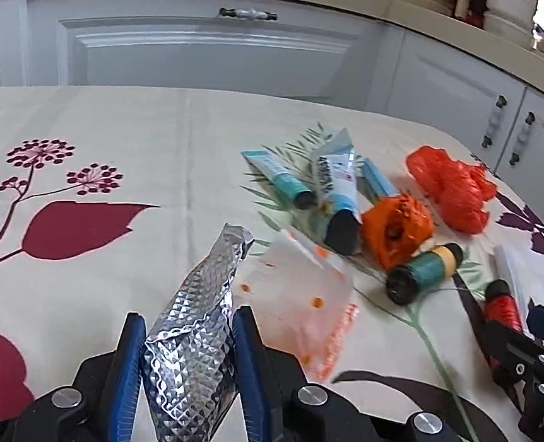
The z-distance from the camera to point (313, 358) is 15 cm.
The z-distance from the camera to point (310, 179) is 31 cm.
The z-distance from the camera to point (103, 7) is 51 cm.
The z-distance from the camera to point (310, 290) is 15 cm.
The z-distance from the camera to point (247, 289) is 15 cm.
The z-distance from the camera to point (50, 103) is 35 cm.
